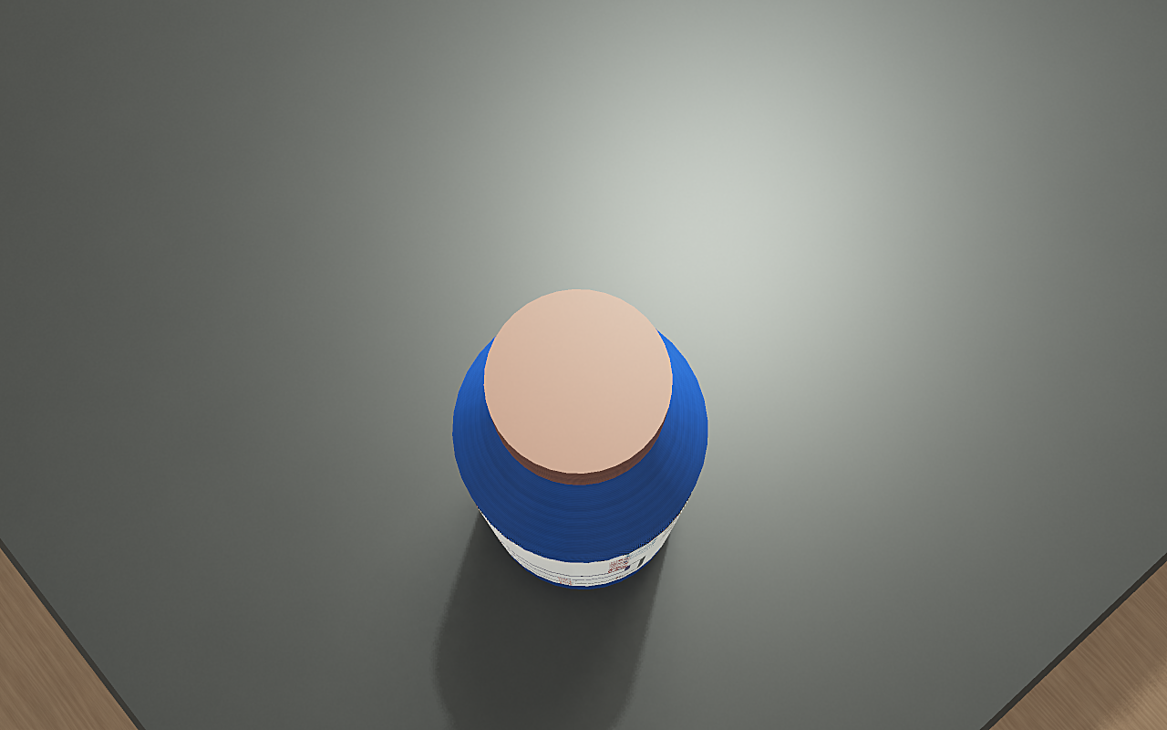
<question>Which of these two is further from the camera: pixel x=583, y=453, pixel x=505, y=303?</question>
<answer>My answer is pixel x=505, y=303.</answer>
<question>From the camera, how far is pixel x=569, y=408?</question>
<answer>Pixel x=569, y=408 sits about 212 mm away.</answer>
<question>I'd like to know the distance between pixel x=583, y=453 and the bottle near x=580, y=437.</question>
<answer>I'd say 3 mm.</answer>
<question>Could you tell me how far apart pixel x=635, y=334 and pixel x=505, y=303 really are?</question>
<answer>~149 mm</answer>
<question>Is the bottle near x=580, y=437 in excess of 100 mm from the lens? True or false?</question>
<answer>True</answer>
<question>depth from camera for pixel x=511, y=76</question>
<answer>It's 374 mm away.</answer>
<question>Estimate depth: pixel x=635, y=334.</question>
<answer>Approximately 214 mm.</answer>
